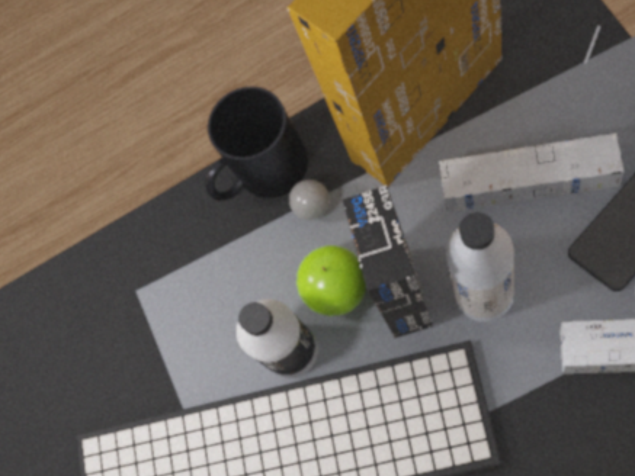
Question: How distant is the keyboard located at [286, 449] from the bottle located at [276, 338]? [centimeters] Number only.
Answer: 13.3

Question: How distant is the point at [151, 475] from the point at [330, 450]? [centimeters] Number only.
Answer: 19.0

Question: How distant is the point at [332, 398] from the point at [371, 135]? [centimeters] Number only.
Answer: 26.9

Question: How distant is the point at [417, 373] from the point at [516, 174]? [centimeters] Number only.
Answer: 23.1

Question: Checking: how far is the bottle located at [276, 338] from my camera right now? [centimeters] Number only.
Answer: 82.0

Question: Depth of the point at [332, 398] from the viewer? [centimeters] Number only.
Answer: 88.8

